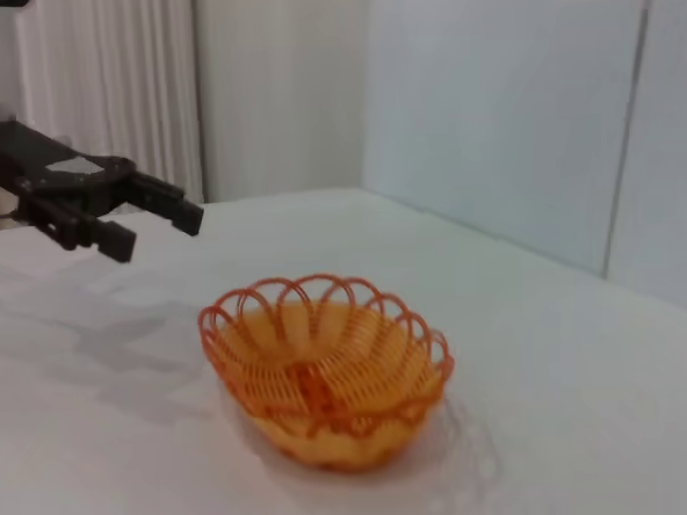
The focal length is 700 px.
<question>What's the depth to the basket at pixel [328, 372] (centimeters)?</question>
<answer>Approximately 41.0 centimeters.</answer>
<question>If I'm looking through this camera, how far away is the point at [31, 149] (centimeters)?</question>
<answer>Looks like 40.7 centimeters.</answer>
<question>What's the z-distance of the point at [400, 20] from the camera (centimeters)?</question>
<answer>79.5 centimeters, roughly.</answer>
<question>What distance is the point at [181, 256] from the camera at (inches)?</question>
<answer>Estimated at 25.2 inches.</answer>
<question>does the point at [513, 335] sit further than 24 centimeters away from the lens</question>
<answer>yes</answer>
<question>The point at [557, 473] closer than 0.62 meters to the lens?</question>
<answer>yes</answer>
